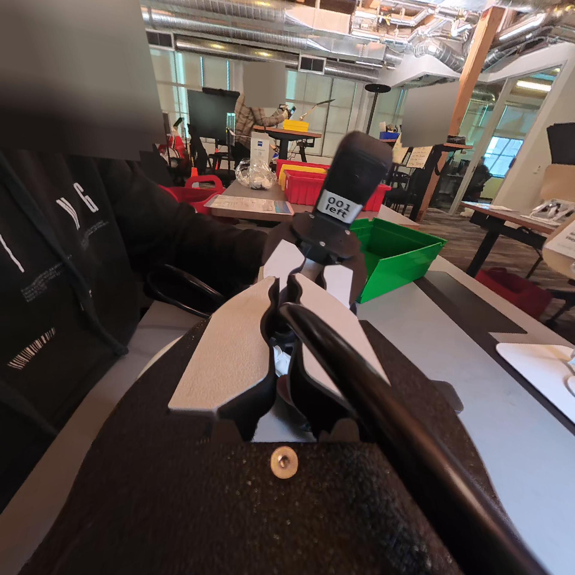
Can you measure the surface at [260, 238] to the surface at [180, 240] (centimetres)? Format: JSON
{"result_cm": 14.1}

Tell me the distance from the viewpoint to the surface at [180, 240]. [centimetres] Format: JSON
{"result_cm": 40.4}

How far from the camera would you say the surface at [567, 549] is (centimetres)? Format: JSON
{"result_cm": 19.6}

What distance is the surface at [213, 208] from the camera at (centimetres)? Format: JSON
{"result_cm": 80.3}

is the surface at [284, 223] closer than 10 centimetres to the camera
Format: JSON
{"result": false}

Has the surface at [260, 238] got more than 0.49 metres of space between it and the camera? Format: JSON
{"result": false}

